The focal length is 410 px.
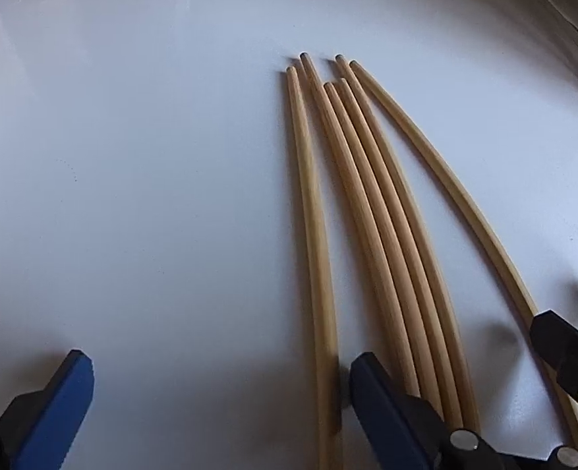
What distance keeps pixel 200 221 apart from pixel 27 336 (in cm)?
7.2

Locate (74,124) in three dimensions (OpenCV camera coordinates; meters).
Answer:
(-0.089, -0.048, 0.149)

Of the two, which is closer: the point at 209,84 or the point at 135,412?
the point at 135,412

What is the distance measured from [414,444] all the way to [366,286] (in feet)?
0.219

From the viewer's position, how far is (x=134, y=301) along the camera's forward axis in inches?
4.80

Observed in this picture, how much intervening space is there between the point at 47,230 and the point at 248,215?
0.074 m

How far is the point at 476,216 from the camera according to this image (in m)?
0.157

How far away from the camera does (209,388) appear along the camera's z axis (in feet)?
0.376

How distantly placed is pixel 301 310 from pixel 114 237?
6.9cm

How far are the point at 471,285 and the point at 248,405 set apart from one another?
0.309ft

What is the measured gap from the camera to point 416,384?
4.76 inches

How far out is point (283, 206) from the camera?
0.478 ft

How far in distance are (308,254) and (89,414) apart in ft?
0.293

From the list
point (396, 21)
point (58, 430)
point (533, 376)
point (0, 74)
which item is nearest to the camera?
point (58, 430)

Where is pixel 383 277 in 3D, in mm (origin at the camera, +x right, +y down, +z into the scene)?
(32, 14, 135)

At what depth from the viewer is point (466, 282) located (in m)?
0.145

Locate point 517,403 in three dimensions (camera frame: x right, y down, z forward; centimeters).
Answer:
(9.1, 6.2, 12.8)

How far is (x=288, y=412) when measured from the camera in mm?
115

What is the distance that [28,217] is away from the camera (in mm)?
128

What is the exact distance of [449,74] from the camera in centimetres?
20.0

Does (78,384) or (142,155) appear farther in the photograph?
(142,155)

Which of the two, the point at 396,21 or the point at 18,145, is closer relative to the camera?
the point at 18,145

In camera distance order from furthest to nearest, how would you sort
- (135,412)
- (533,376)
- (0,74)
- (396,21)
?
(396,21)
(0,74)
(533,376)
(135,412)
